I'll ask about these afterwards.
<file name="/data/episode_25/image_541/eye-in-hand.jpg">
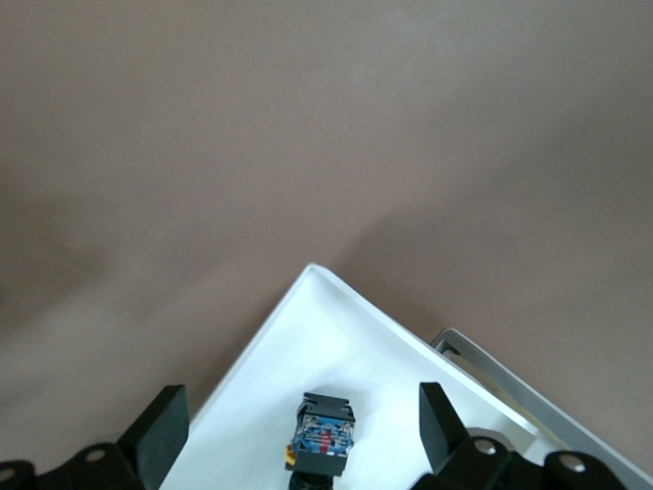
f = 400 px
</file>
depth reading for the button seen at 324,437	0.25 meters
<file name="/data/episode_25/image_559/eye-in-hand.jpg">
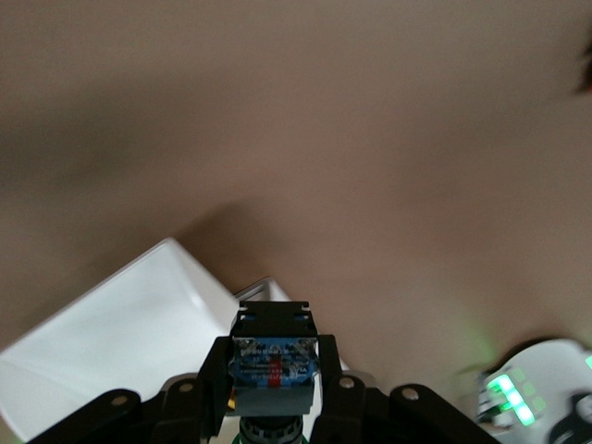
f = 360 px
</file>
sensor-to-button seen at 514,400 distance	0.57 meters
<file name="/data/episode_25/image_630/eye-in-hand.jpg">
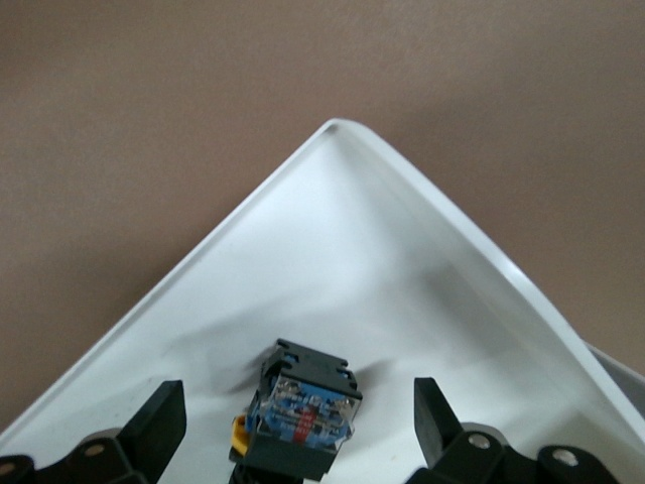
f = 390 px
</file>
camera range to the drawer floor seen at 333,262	0.16 meters
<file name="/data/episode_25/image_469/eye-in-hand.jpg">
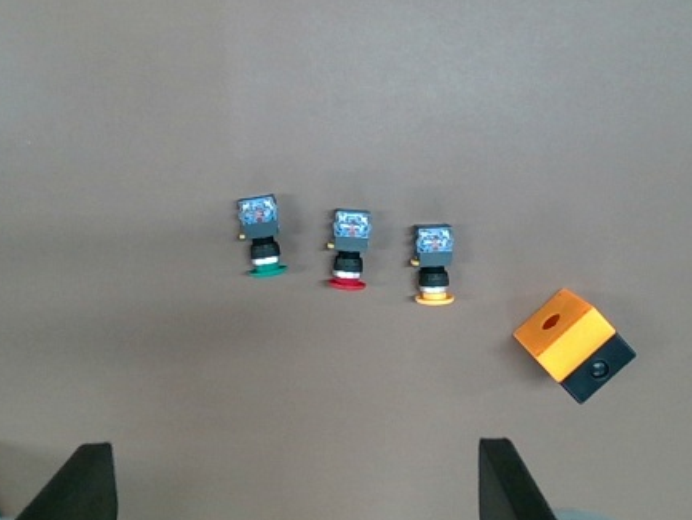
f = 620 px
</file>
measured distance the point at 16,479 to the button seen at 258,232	0.38 meters
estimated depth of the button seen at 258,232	0.59 meters
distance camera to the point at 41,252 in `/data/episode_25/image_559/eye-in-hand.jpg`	0.42 meters
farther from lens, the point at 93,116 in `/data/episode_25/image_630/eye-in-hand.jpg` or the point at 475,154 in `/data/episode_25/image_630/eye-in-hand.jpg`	The point at 475,154 in `/data/episode_25/image_630/eye-in-hand.jpg`
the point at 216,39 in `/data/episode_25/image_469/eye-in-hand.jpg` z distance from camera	0.58 meters
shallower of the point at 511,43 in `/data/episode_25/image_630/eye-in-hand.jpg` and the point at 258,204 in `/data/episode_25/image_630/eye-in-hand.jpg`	The point at 258,204 in `/data/episode_25/image_630/eye-in-hand.jpg`
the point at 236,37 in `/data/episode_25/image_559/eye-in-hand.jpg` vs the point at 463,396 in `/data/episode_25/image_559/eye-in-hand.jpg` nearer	The point at 236,37 in `/data/episode_25/image_559/eye-in-hand.jpg`
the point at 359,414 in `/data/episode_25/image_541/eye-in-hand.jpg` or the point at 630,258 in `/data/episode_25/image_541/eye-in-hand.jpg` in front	The point at 359,414 in `/data/episode_25/image_541/eye-in-hand.jpg`
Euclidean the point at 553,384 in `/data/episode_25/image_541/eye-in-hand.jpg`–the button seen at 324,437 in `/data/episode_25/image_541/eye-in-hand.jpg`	0.26 meters
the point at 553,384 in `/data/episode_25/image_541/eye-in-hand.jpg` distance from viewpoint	0.38 meters
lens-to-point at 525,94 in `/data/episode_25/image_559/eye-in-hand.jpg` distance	0.38 meters
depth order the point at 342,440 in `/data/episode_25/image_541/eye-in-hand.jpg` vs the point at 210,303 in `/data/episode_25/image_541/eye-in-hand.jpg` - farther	The point at 210,303 in `/data/episode_25/image_541/eye-in-hand.jpg`
